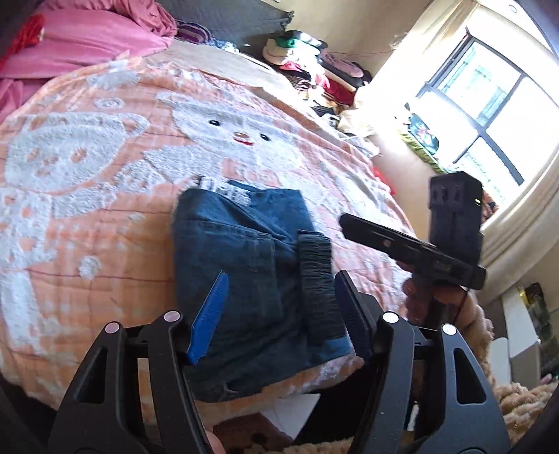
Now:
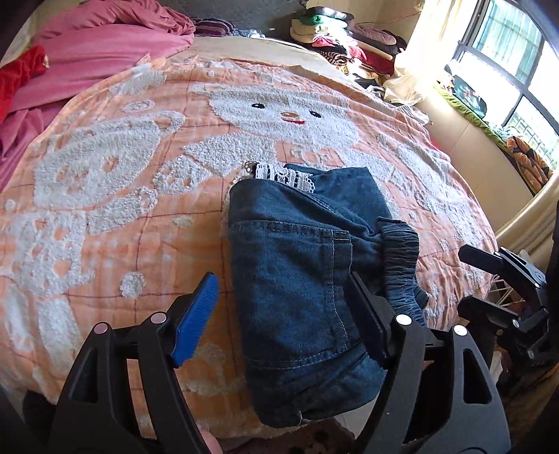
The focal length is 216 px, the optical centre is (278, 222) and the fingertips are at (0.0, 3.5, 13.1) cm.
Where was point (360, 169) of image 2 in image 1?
[293, 191]
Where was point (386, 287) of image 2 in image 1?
[302, 279]
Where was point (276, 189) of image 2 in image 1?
[216, 198]
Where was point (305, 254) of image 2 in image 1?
[232, 246]
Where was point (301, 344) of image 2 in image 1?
[226, 323]
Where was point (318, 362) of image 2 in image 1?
[240, 340]
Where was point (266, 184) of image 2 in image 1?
[208, 194]
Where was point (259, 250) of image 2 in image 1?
[194, 243]
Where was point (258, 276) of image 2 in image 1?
[192, 264]
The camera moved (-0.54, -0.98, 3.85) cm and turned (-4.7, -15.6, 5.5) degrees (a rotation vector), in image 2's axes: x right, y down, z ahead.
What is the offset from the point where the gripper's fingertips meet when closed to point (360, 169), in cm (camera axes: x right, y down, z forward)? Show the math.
Same point in image 1: (293, 191)
Lens distortion: small
Corrected for the turn = (293, 191) rotated by (4.7, 15.6, -5.5) degrees = (351, 166)
Disparity in x = 351 - 360 = -9 px, too small to triangulate
Estimated depth ≈ 24.3 cm
Right of the camera ≈ 10.0 cm
Down from the camera ≈ -6.5 cm
From the fingertips = (right, down, depth) - fingertips = (10.0, -6.5, 24.3) - (0.0, 3.5, 13.1) = (10.0, -10.0, 11.2) cm
Between the fingers? no
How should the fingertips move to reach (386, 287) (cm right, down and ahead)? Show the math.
Same point in image 1: (302, 279)
Lens distortion: too large to triangulate
Estimated depth ≈ 13.8 cm
Right of the camera ≈ 7.9 cm
Down from the camera ≈ 4.8 cm
From the fingertips = (right, down, depth) - fingertips = (7.9, 4.8, 13.8) - (0.0, 3.5, 13.1) = (7.9, 1.3, 0.7) cm
Between the fingers? no
